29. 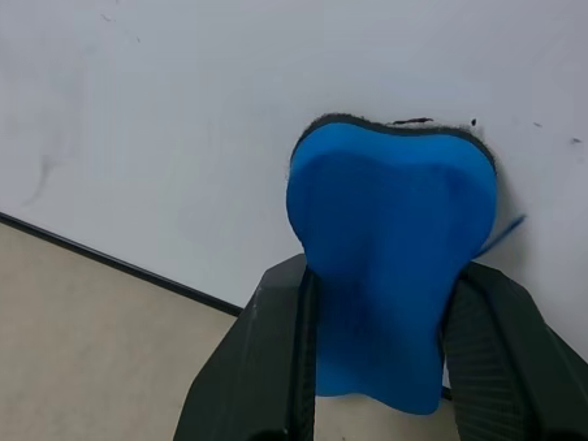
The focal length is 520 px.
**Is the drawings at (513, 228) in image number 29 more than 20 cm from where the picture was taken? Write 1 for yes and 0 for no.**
0

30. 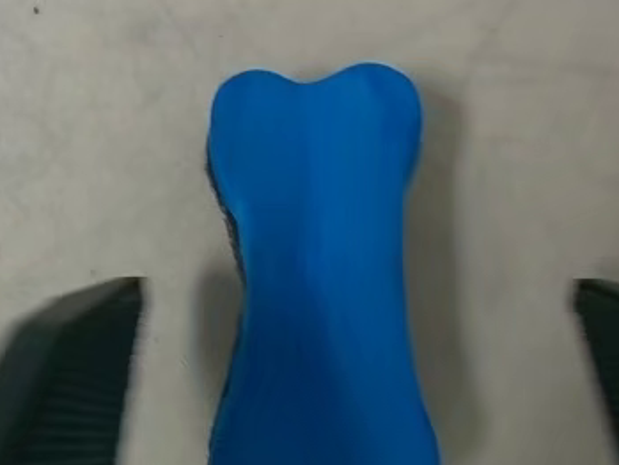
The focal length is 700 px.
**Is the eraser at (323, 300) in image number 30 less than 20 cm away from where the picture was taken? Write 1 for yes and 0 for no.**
1

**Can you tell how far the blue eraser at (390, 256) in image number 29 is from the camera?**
8.4 cm.

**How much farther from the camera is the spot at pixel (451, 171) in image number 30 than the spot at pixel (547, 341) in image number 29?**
5.9 cm.

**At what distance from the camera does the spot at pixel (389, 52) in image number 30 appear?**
13.2 cm.

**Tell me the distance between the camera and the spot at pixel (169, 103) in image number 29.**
10.9 cm.

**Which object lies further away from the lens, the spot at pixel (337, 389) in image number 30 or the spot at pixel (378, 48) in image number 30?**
The spot at pixel (378, 48) in image number 30.

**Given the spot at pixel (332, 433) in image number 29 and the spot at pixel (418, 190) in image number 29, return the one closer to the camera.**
The spot at pixel (418, 190) in image number 29.

